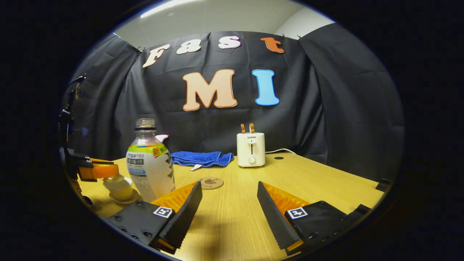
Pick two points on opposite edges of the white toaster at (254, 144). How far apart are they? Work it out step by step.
True size ≈ 12.7 cm
Endpoints: (236, 145), (265, 144)
Size in pixels = sqrt((265 - 236)^2 + (145 - 144)^2) = 29 px
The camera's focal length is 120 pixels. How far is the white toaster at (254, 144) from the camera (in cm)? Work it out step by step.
Depth = focal length * true size / size in pixels = 120 * 12.7 / 29 = 52.6 cm
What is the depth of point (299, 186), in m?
0.269
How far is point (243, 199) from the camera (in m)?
0.249
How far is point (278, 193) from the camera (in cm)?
10.9
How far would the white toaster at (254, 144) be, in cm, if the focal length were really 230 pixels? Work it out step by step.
Depth = focal length * true size / size in pixels = 230 * 12.7 / 29 = 100.7 cm
